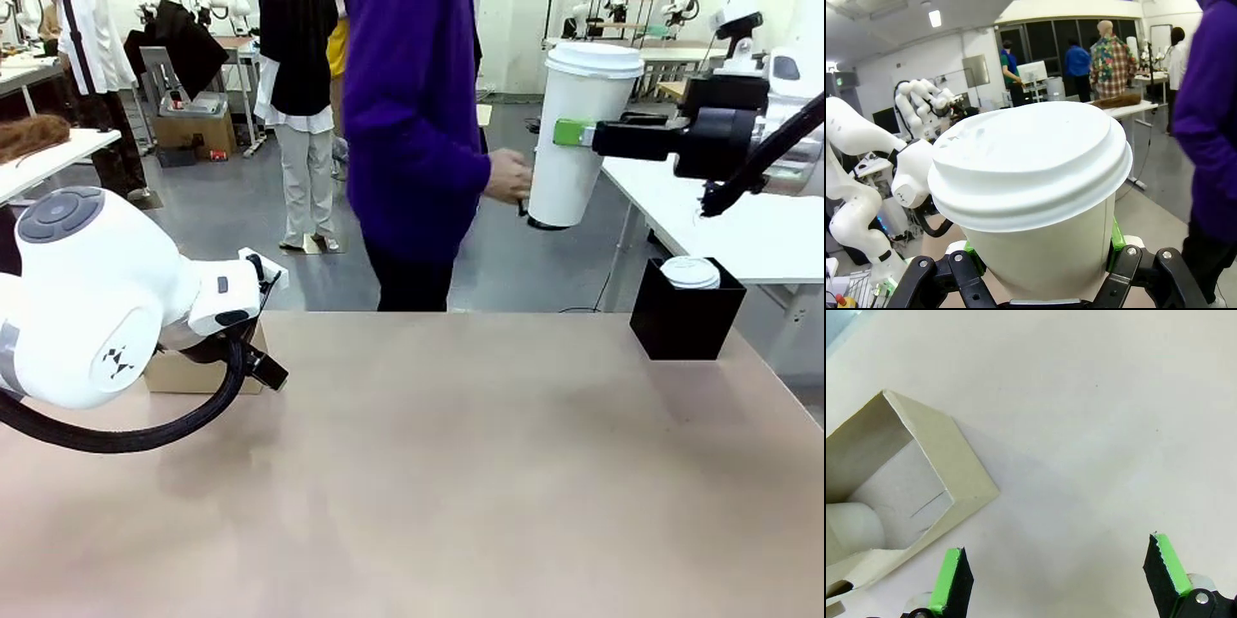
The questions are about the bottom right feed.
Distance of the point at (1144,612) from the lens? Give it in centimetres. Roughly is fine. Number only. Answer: 22
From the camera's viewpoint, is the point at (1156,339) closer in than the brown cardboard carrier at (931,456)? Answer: No.
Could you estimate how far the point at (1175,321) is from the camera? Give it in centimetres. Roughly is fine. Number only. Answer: 23
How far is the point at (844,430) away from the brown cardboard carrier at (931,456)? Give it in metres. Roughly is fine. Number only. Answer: 0.07
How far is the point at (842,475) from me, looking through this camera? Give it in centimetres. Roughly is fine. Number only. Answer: 22
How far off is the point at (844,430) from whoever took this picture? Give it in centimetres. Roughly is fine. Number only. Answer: 18
